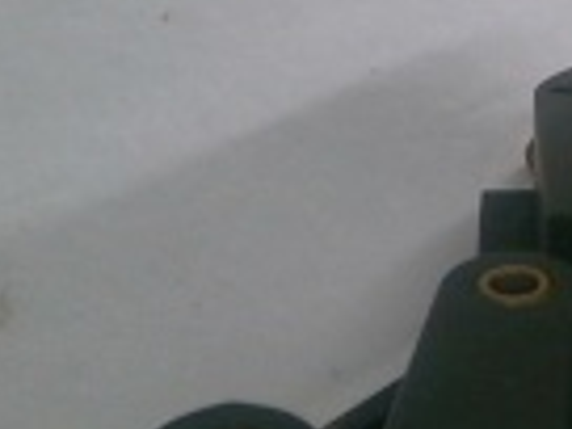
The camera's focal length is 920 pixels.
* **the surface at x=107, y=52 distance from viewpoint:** 114 mm
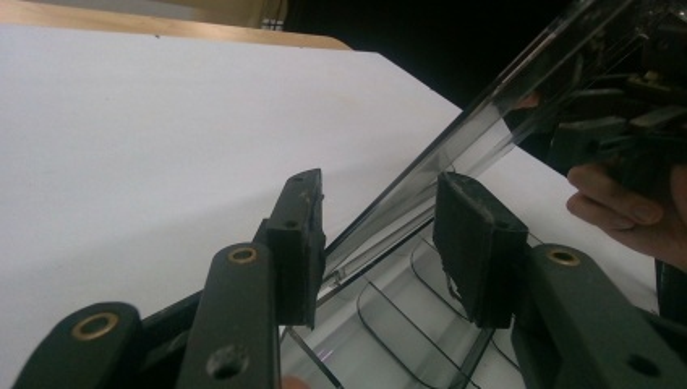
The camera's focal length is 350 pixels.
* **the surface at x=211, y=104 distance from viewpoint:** 290 mm
